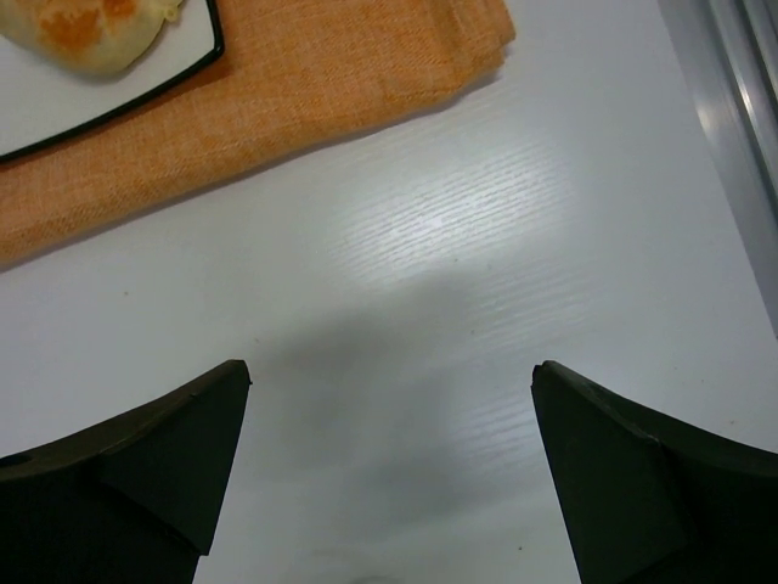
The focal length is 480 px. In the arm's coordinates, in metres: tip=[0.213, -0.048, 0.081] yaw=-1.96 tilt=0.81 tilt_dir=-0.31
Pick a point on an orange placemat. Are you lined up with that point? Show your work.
Orange placemat: pixel (311, 72)
Going straight down, the gripper lands at: (408, 329)
Error right in the image ≈ -0.045 m
Error up in the image ≈ 0.126 m
Image right, in the arm's axes = (cos(yaw), sin(yaw)) = (cos(-1.96), sin(-1.96)) = (-0.379, -0.925)
Image up, in the arm's axes = (-sin(yaw), cos(yaw)) = (0.925, -0.379)
Move = error right · image right + error up · image up = -0.045 · (-0.379, -0.925) + 0.126 · (0.925, -0.379) = (0.134, -0.006) m
Goal = tip + move = (0.213, -0.048) + (0.134, -0.006) = (0.347, -0.054) m
Length of the move = √(0.134² + (-0.006)²) = 0.134 m
Lined up (within 0.02 m)? 0.134 ≥ 0.02, so no
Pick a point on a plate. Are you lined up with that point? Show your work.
Plate: pixel (61, 104)
Going straight down, the gripper lands at: (408, 329)
Error right in the image ≈ -0.171 m
Error up in the image ≈ 0.115 m
Image right, in the arm's axes = (cos(yaw), sin(yaw)) = (cos(-1.96), sin(-1.96)) = (-0.379, -0.925)
Image up, in the arm's axes = (-sin(yaw), cos(yaw)) = (0.925, -0.379)
Move = error right · image right + error up · image up = -0.171 · (-0.379, -0.925) + 0.115 · (0.925, -0.379) = (0.171, 0.115) m
Goal = tip + move = (0.213, -0.048) + (0.171, 0.115) = (0.384, 0.067) m
Length of the move = √(0.171² + 0.115²) = 0.206 m
Lined up (within 0.02 m)? 0.206 ≥ 0.02, so no
